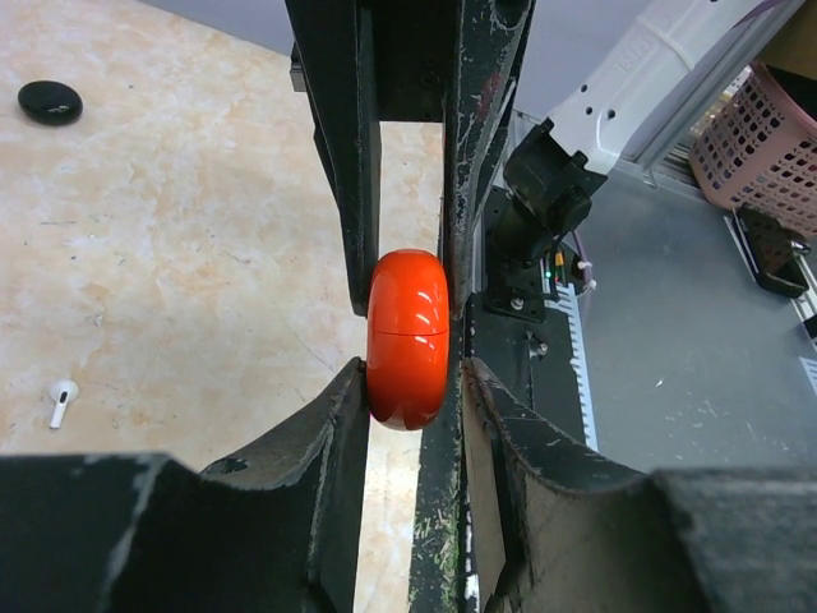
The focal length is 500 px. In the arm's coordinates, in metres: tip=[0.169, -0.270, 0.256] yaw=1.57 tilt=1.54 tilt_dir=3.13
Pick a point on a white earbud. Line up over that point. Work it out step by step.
White earbud: pixel (59, 402)
Going straight down, the gripper lands at: (418, 371)
Offset right in the picture: about -0.183 m
Offset up in the picture: about 0.072 m (measured parallel to the ground, though from here the point appears below the landing spot)
Picture right, in the arm's axes = (cos(yaw), sin(yaw)) = (cos(1.57), sin(1.57)) = (0.001, 1.000)
Picture up, in the arm's axes = (-sin(yaw), cos(yaw)) = (-1.000, 0.001)
Move = offset right * picture right + offset up * picture up = -0.183 * (0.001, 1.000) + 0.072 * (-1.000, 0.001) = (-0.072, -0.183) m
Target = tip + move = (0.169, -0.270) + (-0.072, -0.183) = (0.097, -0.453) m
Length of the move = sqrt((-0.072)^2 + (-0.183)^2) = 0.197 m
Lined up before moving (within 0.02 m)? 0.197 >= 0.02, so no
